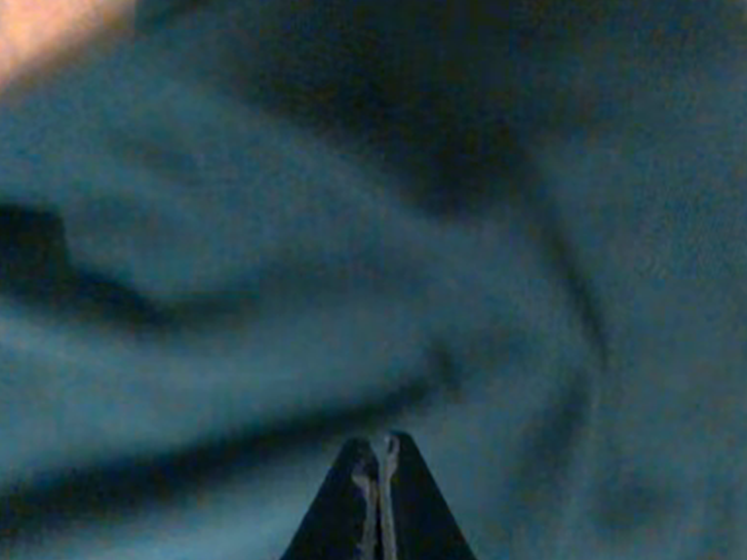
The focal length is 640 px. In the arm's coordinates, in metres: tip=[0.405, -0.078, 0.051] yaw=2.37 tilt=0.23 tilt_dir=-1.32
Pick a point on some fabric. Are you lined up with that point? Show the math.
Fabric: at (408, 203)
Spot straight below the gripper: (429, 320)
Gap right in the picture ≈ -0.005 m
Gap up in the picture ≈ 0.028 m
Picture right, in the arm's axes = (cos(yaw), sin(yaw)) = (cos(2.37), sin(2.37)) = (-0.717, 0.697)
Picture up, in the arm's axes = (-sin(yaw), cos(yaw)) = (-0.697, -0.717)
Move = gap right · picture right + gap up · picture up = -0.005 · (-0.717, 0.697) + 0.028 · (-0.697, -0.717) = (-0.016, -0.024) m
Target = tip + move = (0.405, -0.078) + (-0.016, -0.024) = (0.389, -0.102) m
Distance to move = √((-0.016)² + (-0.024)²) = 0.029 m
Lined up (within 0.02 m)? 0.029 ≥ 0.02, so no
